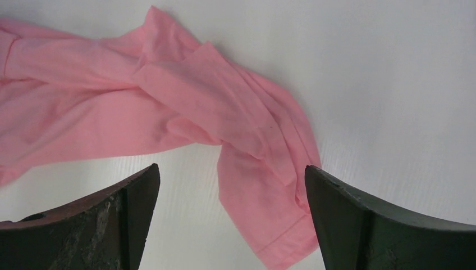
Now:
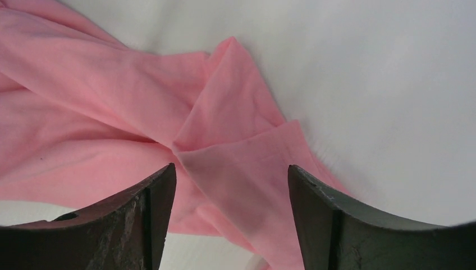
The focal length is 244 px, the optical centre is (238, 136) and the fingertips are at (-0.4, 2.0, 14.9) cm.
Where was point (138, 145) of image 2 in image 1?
[116, 92]
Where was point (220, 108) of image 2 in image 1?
[155, 47]
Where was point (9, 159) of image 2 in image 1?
[41, 130]
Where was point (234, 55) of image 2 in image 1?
[155, 15]
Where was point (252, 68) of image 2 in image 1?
[172, 22]
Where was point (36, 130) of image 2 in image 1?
[55, 106]
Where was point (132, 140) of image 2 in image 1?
[113, 91]
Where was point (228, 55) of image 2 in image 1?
[152, 17]
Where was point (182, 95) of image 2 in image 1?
[136, 55]
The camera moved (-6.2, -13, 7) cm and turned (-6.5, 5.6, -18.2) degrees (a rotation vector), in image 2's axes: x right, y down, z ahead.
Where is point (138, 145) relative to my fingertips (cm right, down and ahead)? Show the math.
In image 1: (116, 92)
Lens distortion: small
Corrected for the turn = (116, 92) rotated by (6.5, -5.6, 18.2) degrees = (106, 16)
Disparity in y = 16 - 145 = -129 px
Pixels from centre = 16 - 136 = -120 px
Depth = (focal length * move down - pixels from centre * move ahead) / disparity = (244 * (-13) - (-120) * 7) / (-129) = (-3172 - (-840)) / (-129) = -2332 / (-129) = 18.1 cm
Right of the camera = (x - centre x) * depth / focal length = (138 - 238) * 18.1 / 244 = -7.4 cm
Down from the camera = (y - centre y) * depth / focal length = (145 - 136) * 18.1 / 244 = 0.7 cm
Offset = (right, down, depth) - fingertips = (-7.4, 0.7, 18.1) - (-0.4, 2.0, 14.9) = (-7.0, -1.3, 3.2) cm
Between the fingers? no
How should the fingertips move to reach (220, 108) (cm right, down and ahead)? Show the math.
In image 1: (155, 47)
Lens distortion: small
Corrected for the turn = (155, 47) rotated by (6.5, -5.6, 18.2) degrees = (162, -17)
Disparity in y = -17 - 108 = -125 px
Pixels from centre = -17 - 136 = -153 px
Depth = (focal length * move down - pixels from centre * move ahead) / disparity = (244 * (-13) - (-153) * 7) / (-125) = (-3172 - (-1071)) / (-125) = -2101 / (-125) = 16.8 cm
Right of the camera = (x - centre x) * depth / focal length = (220 - 238) * 16.8 / 244 = -1.2 cm
Down from the camera = (y - centre y) * depth / focal length = (108 - 136) * 16.8 / 244 = -1.9 cm
Offset = (right, down, depth) - fingertips = (-1.2, -1.9, 16.8) - (-0.4, 2.0, 14.9) = (-0.8, -3.9, 1.9) cm
Between the fingers? no
